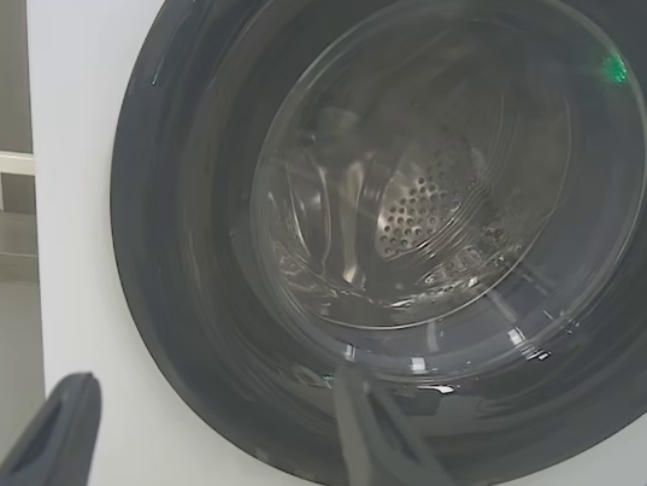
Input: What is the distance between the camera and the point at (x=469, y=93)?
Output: 17.7 inches
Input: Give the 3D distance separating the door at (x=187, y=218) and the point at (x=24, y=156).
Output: 31.7 inches
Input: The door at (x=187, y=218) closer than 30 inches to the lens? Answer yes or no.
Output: yes
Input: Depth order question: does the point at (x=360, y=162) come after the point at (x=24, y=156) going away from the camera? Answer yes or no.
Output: no
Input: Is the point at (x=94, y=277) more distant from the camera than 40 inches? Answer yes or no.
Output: no
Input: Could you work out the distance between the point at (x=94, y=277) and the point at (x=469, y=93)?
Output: 11.8 inches
